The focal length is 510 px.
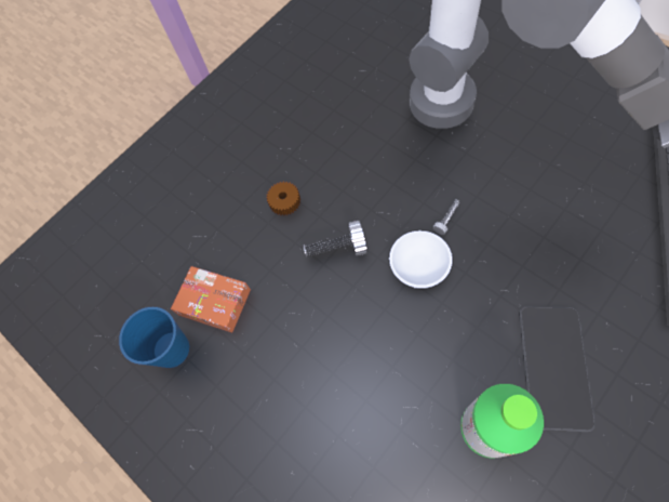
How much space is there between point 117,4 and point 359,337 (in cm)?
221.7

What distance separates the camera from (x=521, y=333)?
658mm

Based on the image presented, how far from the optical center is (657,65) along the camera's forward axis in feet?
1.583

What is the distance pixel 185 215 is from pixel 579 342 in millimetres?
587

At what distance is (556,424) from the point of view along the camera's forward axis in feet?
1.989

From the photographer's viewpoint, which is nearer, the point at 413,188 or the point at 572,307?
the point at 572,307

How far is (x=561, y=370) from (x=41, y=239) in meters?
0.779

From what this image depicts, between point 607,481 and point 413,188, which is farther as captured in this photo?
point 413,188

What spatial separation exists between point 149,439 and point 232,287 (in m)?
0.222

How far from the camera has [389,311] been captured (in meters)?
0.693

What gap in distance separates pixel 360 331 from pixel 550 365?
243mm

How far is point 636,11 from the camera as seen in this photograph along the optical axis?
0.452m

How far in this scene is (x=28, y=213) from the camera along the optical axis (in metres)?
1.834

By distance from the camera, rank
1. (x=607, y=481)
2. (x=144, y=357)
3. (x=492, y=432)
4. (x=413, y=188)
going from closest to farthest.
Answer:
(x=492, y=432) → (x=607, y=481) → (x=144, y=357) → (x=413, y=188)

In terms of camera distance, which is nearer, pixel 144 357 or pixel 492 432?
pixel 492 432

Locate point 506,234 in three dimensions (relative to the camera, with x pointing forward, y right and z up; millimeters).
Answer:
(722, 244, 24)

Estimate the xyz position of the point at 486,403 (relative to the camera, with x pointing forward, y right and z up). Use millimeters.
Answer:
(513, 154, -153)

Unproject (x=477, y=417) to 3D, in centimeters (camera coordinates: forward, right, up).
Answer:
(51.7, 14.5, -16.9)

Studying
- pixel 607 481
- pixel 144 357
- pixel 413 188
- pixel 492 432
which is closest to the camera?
pixel 492 432

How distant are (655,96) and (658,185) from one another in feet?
0.905

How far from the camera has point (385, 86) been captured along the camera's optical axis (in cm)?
85.4

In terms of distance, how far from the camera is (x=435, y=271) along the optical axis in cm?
70.5

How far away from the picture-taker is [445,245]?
693 millimetres
